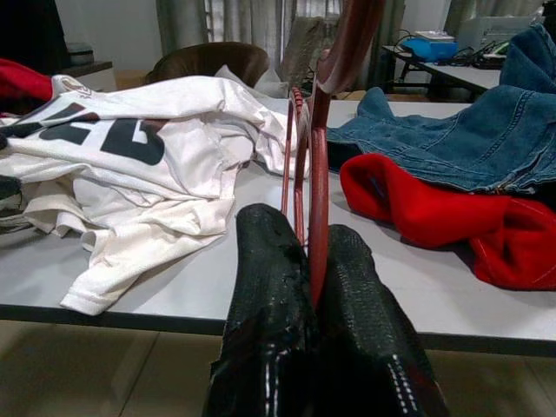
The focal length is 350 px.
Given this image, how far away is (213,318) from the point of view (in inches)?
9.42

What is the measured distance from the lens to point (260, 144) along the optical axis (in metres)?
0.471

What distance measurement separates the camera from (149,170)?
0.338 metres

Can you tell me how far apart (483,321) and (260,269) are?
232mm

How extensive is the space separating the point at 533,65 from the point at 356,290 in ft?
1.479

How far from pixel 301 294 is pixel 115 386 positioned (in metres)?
1.070

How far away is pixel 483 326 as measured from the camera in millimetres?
233

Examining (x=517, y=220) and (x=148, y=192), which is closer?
(x=517, y=220)

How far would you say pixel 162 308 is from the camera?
246mm

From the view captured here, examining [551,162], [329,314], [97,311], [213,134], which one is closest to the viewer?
[329,314]

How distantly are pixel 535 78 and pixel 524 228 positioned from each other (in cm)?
21.9

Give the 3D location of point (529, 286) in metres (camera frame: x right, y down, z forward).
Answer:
(0.184, 0.059, 0.256)

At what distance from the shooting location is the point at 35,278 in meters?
0.272

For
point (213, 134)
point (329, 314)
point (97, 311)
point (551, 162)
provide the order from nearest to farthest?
1. point (329, 314)
2. point (97, 311)
3. point (551, 162)
4. point (213, 134)

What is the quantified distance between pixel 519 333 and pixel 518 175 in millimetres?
136

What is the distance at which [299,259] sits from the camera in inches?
2.84

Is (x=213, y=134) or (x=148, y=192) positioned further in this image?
(x=213, y=134)

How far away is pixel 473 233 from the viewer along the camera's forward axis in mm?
281

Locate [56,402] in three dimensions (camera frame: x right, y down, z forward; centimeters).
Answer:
(-55.6, 49.7, 89.4)

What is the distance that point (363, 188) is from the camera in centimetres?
34.9

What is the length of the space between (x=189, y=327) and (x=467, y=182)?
264mm

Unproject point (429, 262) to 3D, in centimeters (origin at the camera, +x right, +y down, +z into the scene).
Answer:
(12.6, 4.7, 28.9)
